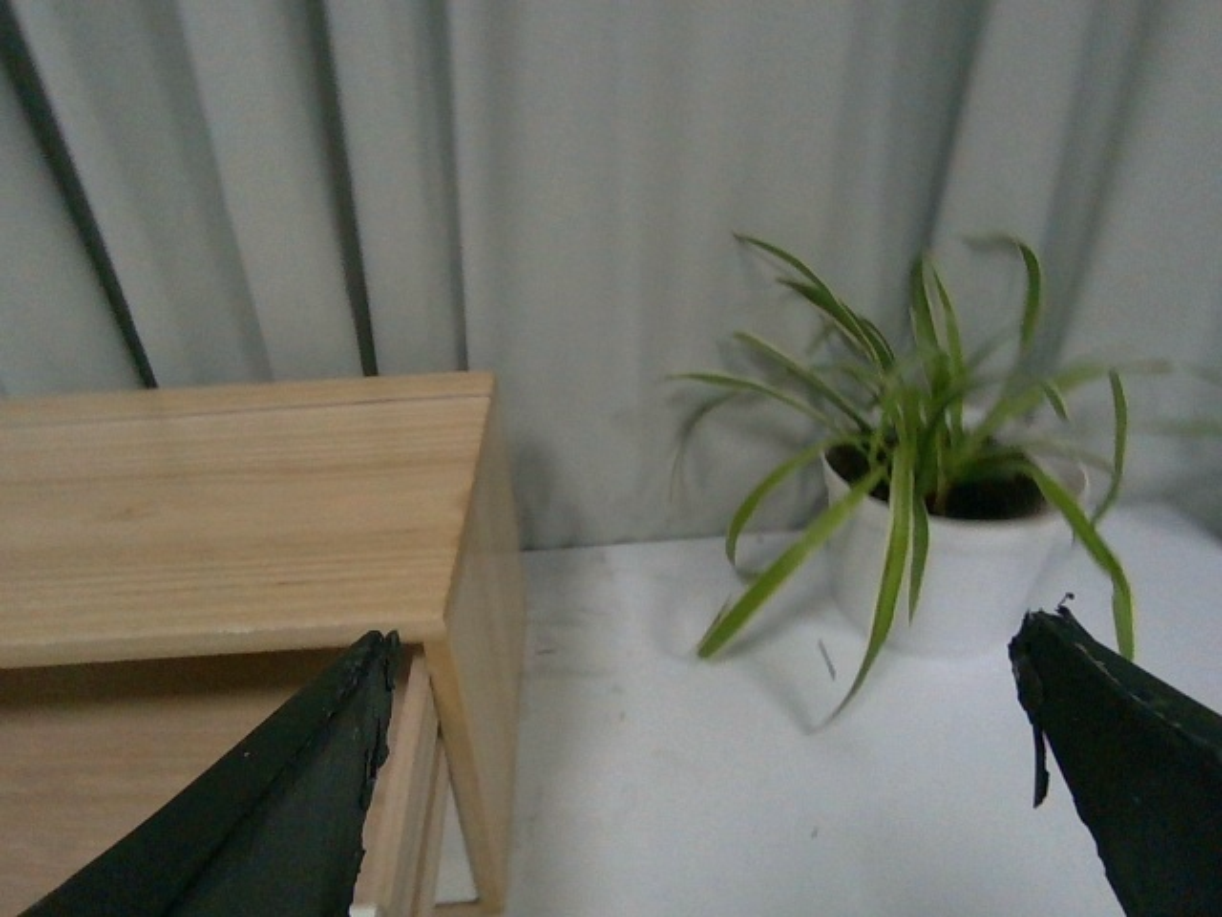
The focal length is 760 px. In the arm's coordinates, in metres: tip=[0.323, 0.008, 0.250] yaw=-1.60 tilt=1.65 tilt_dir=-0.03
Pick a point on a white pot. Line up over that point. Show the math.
White pot: at (936, 537)
Spot straight below the gripper: below the picture
Error right in the picture ≈ 0.190 m
Error up in the picture ≈ 0.332 m
Picture right, in the arm's axes = (cos(yaw), sin(yaw)) = (cos(-1.60), sin(-1.60)) = (-0.029, -1.000)
Picture up, in the arm's axes = (-sin(yaw), cos(yaw)) = (1.000, -0.029)
Move = error right × picture right + error up × picture up = 0.190 × (-0.029, -1.000) + 0.332 × (1.000, -0.029) = (0.326, -0.200) m
New position = tip + move = (0.323, 0.008) + (0.326, -0.200) = (0.649, -0.192) m
Length of the move = √(0.326² + (-0.200)²) = 0.382 m
Lined up before the move (within 0.02 m)? 0.382 ≥ 0.02, so no
